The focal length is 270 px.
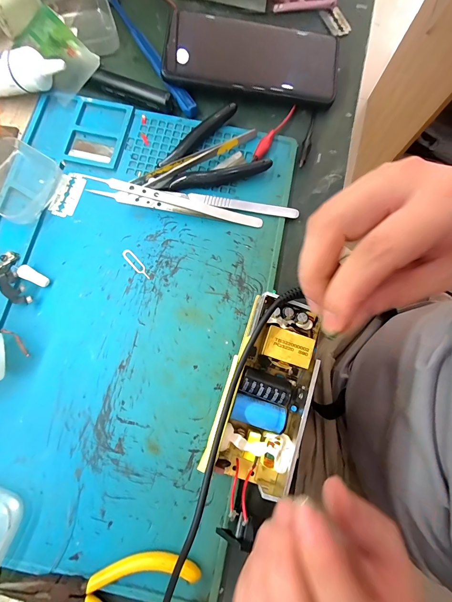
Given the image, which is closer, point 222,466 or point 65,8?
point 222,466

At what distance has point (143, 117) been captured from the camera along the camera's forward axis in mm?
260

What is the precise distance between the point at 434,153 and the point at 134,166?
0.916m

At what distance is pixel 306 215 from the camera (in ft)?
0.804

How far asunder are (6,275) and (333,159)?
0.303m

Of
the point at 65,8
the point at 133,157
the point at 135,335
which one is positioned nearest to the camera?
the point at 135,335

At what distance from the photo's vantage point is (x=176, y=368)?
0.216 m

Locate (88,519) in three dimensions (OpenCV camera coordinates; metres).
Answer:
(-0.097, 0.155, 0.193)

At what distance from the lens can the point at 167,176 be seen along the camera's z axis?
24.1 cm

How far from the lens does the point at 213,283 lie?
23.0cm

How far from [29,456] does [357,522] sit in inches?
8.65

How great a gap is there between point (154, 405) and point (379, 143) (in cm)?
108.9

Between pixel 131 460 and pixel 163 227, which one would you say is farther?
pixel 163 227

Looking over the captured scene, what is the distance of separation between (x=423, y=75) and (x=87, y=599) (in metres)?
1.107

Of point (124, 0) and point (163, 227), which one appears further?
point (124, 0)

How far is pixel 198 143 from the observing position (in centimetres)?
25.8

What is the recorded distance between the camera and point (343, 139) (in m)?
0.261

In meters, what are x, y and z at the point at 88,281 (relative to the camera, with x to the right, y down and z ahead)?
(-0.115, -0.016, 0.228)

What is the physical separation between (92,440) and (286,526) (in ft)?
0.490

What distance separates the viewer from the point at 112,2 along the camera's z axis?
11.23 inches

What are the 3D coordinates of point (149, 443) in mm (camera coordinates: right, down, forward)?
(-57, 107, 204)

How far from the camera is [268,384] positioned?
19.4 cm

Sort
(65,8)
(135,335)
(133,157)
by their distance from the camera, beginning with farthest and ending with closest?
1. (65,8)
2. (133,157)
3. (135,335)
